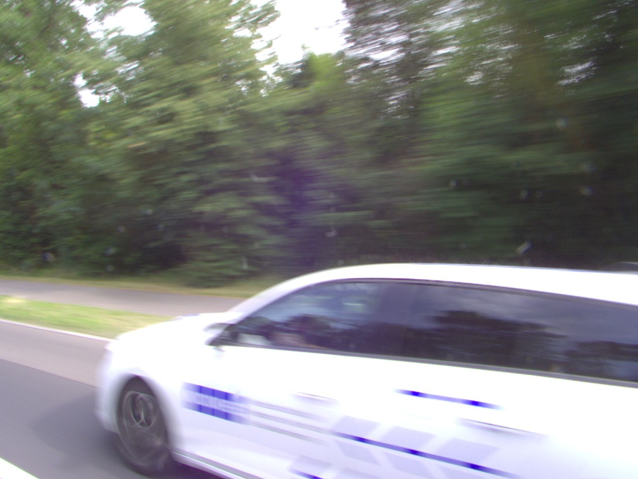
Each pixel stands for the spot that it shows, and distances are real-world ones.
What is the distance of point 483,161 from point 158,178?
9.78m

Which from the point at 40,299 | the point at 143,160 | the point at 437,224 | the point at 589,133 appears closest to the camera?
the point at 589,133

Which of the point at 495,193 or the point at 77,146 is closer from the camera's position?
the point at 495,193

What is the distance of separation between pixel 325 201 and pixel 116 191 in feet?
33.2

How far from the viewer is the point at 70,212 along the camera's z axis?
58.1 ft

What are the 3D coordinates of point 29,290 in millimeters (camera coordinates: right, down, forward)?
(-10611, 1781, 14557)

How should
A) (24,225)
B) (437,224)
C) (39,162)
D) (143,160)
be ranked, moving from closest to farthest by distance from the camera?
(143,160) → (437,224) → (39,162) → (24,225)

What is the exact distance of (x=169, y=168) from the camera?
13103 mm

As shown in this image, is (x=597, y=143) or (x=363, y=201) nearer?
(x=597, y=143)

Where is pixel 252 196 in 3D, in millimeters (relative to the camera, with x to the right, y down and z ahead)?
(-2314, -1425, 14303)

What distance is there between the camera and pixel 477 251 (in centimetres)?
1036

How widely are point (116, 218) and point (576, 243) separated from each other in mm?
17814

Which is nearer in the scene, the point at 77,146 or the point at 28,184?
the point at 77,146

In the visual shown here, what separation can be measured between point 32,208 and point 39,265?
3452 millimetres

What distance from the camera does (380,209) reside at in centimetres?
1408

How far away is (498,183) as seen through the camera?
31.8ft

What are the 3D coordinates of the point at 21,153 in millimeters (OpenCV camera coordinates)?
(-18640, -5154, 25002)

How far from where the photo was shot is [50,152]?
21208 mm

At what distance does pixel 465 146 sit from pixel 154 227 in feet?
47.2

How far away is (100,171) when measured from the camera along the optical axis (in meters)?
16.3

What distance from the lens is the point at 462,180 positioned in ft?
34.5

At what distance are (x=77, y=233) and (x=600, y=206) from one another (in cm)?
2230

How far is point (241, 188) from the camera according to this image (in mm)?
14395
